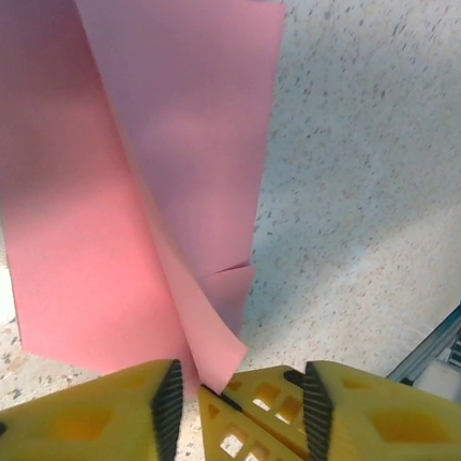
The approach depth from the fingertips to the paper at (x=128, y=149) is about 57 mm.
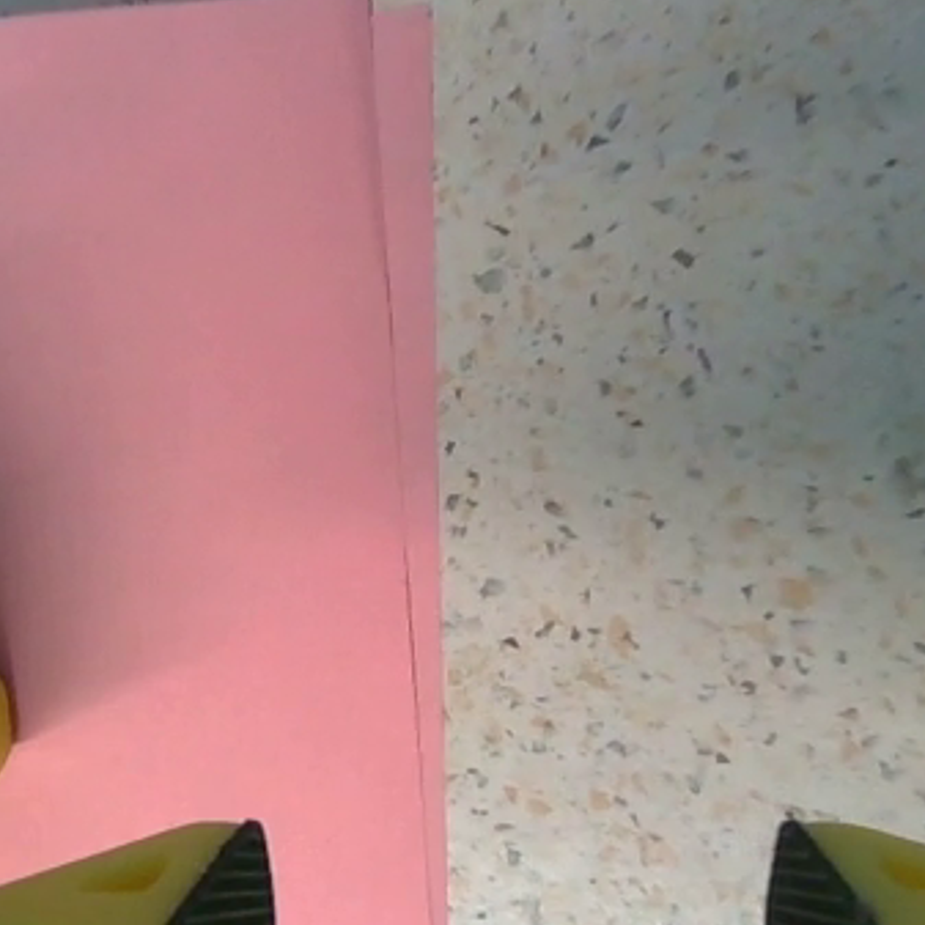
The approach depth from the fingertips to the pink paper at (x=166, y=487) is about 87 mm.
